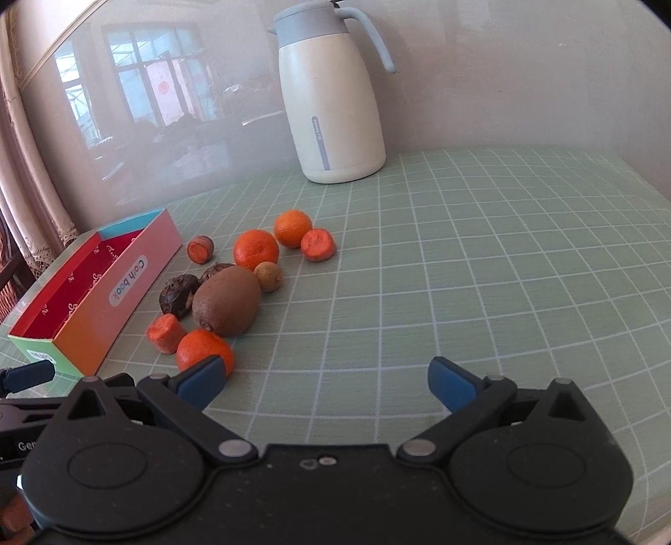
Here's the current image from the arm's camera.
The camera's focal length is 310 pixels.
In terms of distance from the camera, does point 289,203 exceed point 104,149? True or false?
False.
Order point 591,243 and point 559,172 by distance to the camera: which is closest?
Point 591,243.
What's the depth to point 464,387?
Approx. 10cm.
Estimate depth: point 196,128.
Approx. 51cm.
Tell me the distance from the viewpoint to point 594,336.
Approx. 15cm.
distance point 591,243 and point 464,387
Approx. 24cm.
